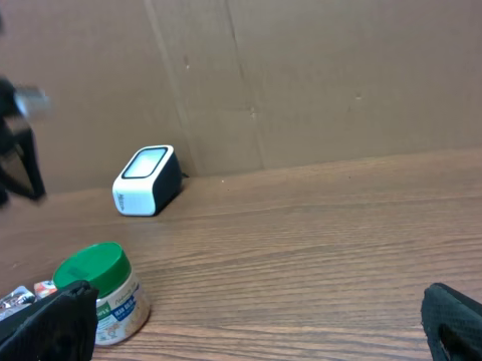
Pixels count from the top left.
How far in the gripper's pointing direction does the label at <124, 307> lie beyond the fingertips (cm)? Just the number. 16.5
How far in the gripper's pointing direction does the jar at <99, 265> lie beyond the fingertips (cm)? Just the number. 17.8
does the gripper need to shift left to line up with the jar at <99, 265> yes
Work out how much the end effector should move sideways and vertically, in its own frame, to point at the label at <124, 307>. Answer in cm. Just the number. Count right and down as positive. -14.3, 17.7
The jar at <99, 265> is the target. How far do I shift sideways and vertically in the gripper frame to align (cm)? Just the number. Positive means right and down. -16.3, 13.5
